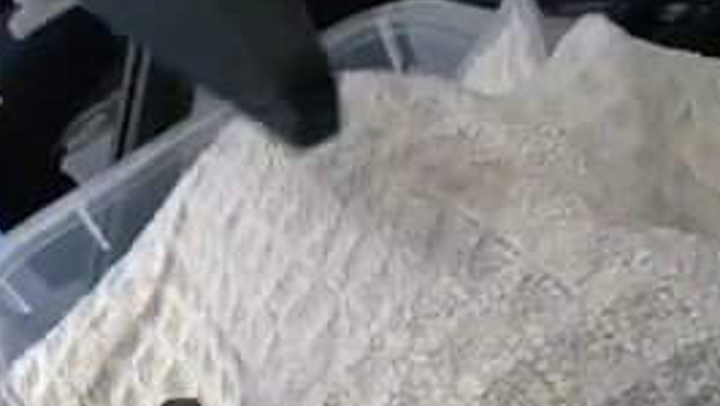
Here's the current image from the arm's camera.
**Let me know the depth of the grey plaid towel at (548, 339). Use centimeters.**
Approximately 9.2cm.

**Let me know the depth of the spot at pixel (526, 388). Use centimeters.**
Approximately 8.8cm.

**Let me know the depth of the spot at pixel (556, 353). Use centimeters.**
Approximately 9.0cm.

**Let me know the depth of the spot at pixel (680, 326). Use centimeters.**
Approximately 8.9cm.

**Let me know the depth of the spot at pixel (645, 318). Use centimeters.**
Approximately 9.1cm.

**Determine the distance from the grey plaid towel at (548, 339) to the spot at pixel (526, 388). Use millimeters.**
approx 7mm

